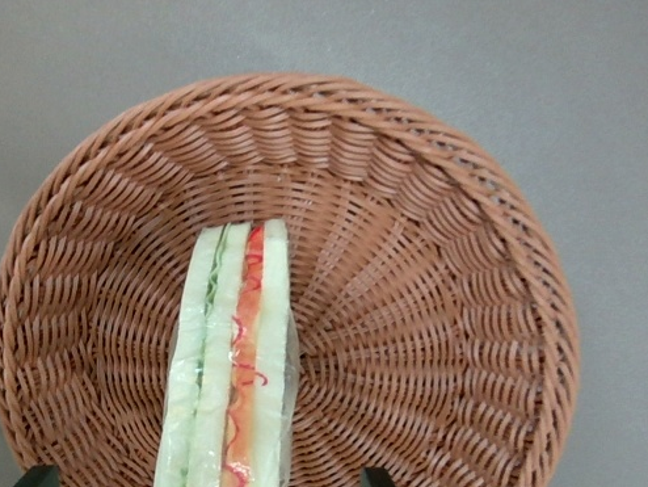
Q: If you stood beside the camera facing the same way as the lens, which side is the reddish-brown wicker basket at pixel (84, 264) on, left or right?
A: Left
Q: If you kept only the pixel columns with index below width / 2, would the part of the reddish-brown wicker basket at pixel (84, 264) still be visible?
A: Yes
